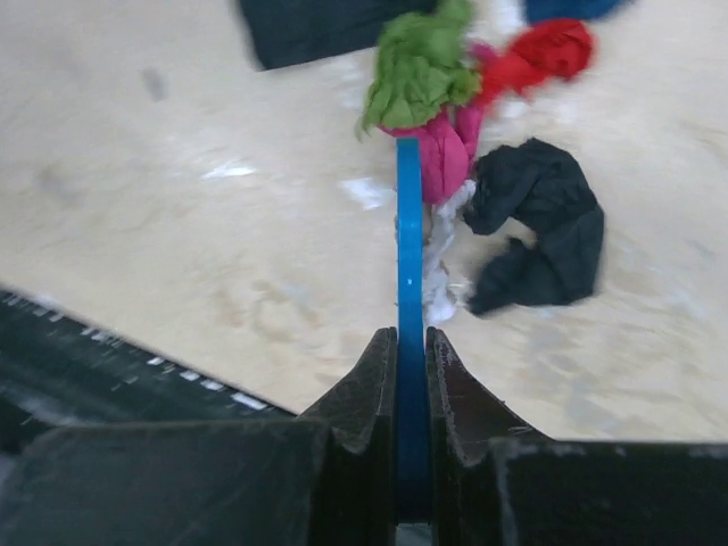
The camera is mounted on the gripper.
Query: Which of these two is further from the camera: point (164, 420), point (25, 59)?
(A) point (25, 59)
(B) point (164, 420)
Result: B
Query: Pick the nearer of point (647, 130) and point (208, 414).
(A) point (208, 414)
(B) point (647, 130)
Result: B
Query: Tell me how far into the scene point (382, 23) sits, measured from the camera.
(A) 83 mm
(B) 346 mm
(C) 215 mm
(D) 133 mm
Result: C
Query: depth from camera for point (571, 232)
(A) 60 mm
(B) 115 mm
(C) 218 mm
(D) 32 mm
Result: C
